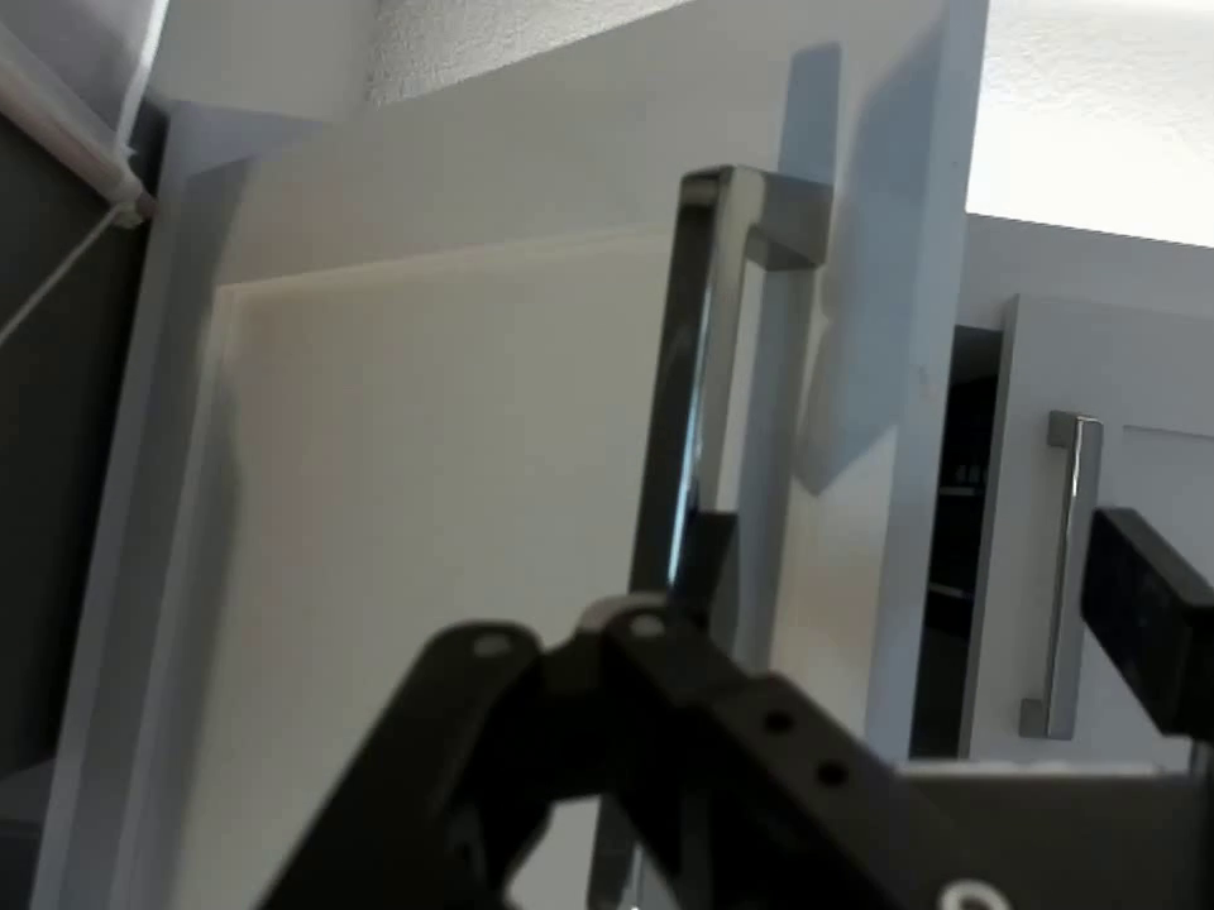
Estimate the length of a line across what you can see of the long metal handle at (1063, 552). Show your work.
Actual size ≈ 14.9 cm
Endpoints: (1046, 737), (1077, 414)
Apparent size = √((1077 - 1046)² + (737 - 414)²) = 324 px
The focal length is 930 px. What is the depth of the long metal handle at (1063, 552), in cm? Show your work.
Distance = focal length · actual size / apparent size = 930 · 14.9 / 324 = 42.8 cm
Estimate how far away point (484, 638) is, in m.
0.114
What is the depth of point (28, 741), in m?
0.408
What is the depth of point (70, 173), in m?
0.410
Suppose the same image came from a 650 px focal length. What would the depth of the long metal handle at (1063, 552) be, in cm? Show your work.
Distance = focal length · actual size / apparent size = 650 · 14.9 / 324 = 29.9 cm
